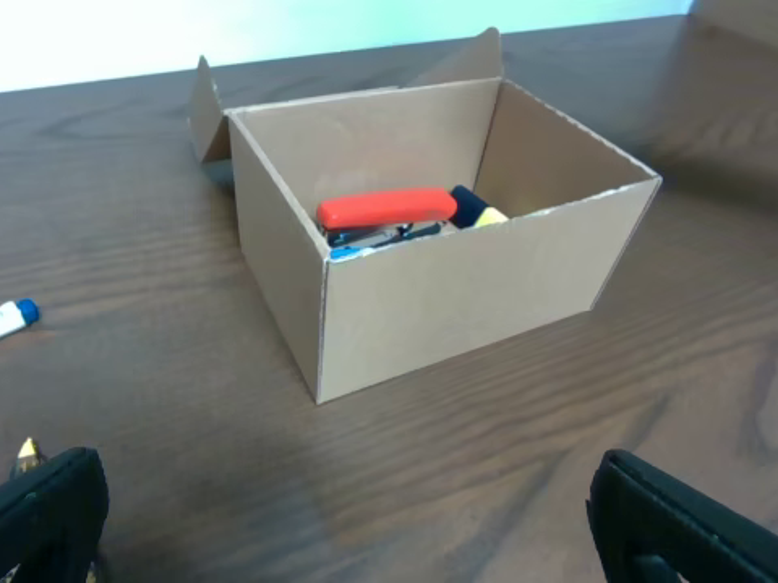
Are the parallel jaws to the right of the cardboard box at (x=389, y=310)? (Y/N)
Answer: N
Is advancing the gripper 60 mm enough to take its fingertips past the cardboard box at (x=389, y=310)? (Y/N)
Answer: N
